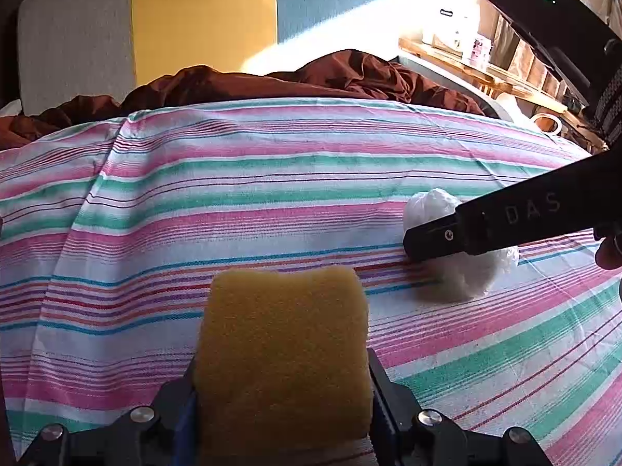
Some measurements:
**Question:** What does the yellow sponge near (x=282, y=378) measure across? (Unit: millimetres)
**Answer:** 52 millimeters

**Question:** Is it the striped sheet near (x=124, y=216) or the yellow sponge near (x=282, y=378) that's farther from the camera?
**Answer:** the striped sheet

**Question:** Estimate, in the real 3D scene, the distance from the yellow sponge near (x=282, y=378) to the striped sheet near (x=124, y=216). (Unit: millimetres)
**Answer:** 167 millimeters

